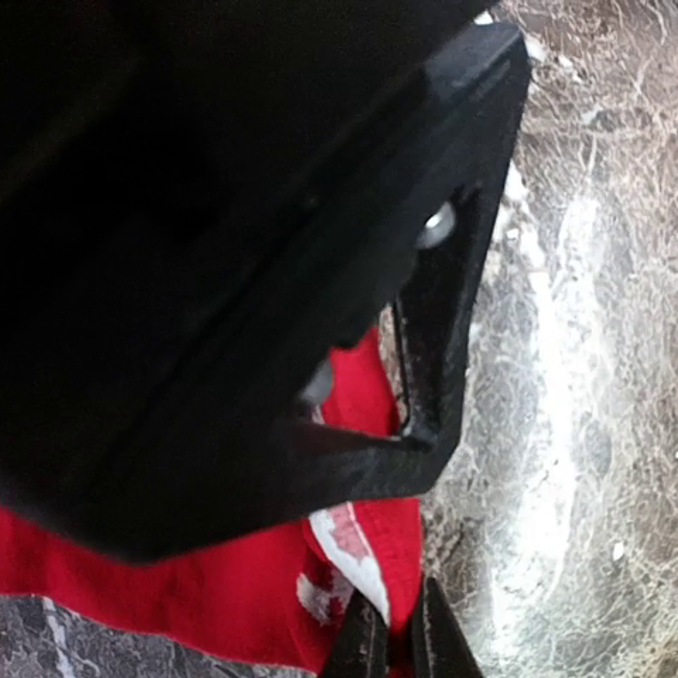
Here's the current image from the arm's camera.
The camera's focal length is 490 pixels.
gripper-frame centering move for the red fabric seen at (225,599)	Left: 4.5 cm and down: 2.2 cm.
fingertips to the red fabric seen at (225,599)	5.1 cm.
